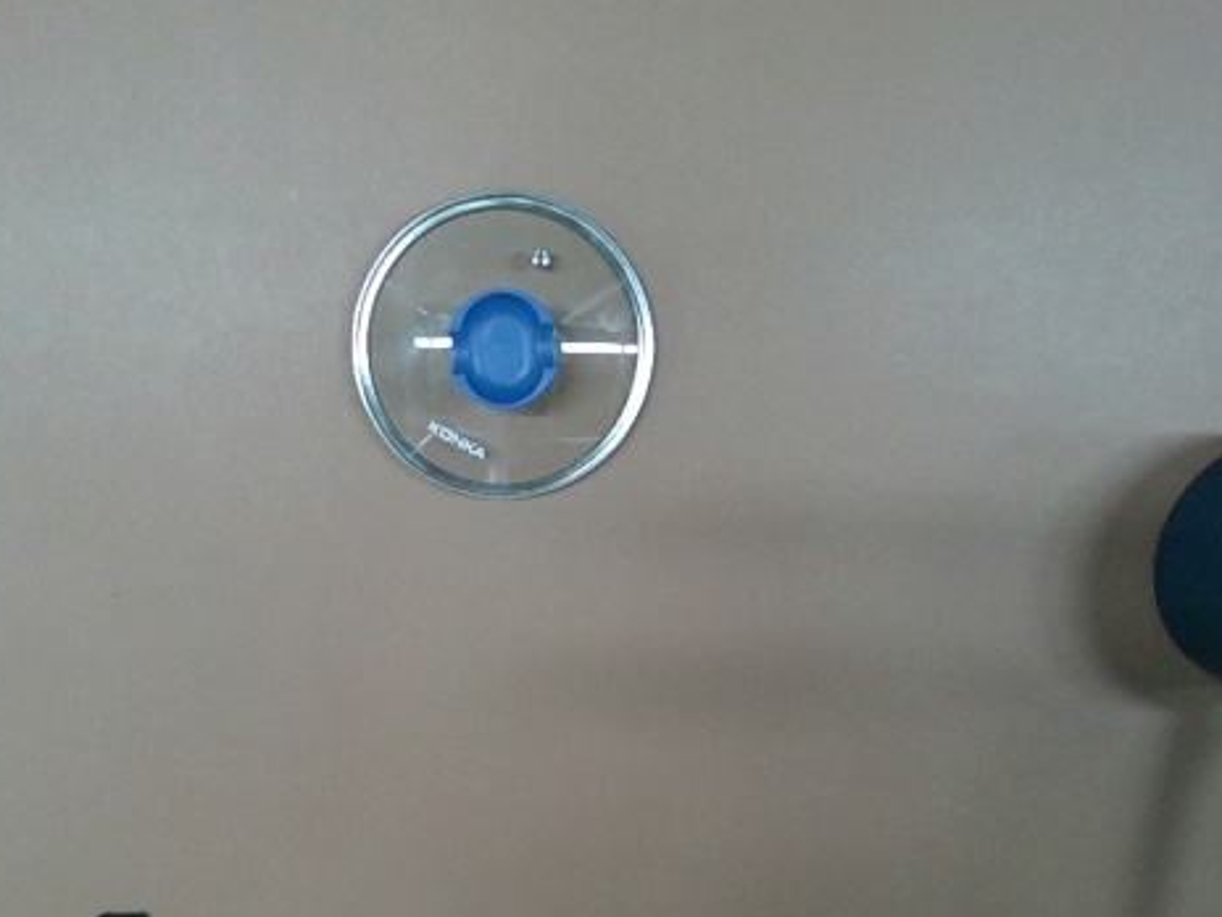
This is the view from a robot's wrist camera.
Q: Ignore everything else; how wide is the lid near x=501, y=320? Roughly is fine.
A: 172 mm.
